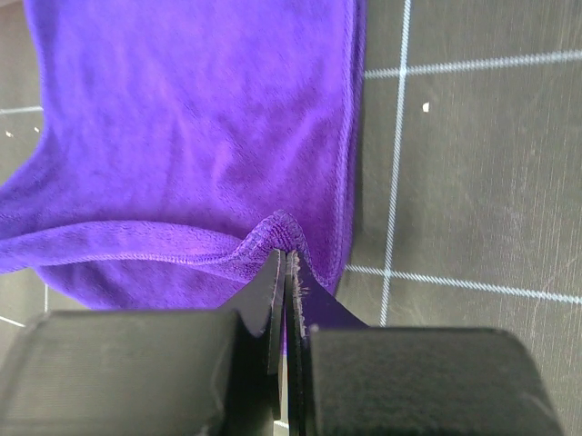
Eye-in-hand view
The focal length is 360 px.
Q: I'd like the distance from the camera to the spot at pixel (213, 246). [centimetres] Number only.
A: 19.7
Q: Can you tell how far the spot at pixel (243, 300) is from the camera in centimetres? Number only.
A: 9.1
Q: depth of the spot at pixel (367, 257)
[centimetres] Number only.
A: 20.1
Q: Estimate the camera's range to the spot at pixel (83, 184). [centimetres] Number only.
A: 29.2
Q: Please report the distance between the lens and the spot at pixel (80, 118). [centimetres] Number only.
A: 29.4
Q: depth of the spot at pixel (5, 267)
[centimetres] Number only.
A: 27.6
